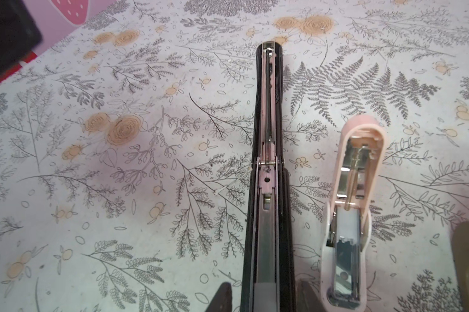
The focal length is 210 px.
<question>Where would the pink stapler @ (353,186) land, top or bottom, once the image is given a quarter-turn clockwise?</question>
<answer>bottom</answer>
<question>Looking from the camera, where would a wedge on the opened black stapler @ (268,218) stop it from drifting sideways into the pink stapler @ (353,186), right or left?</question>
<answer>right</answer>
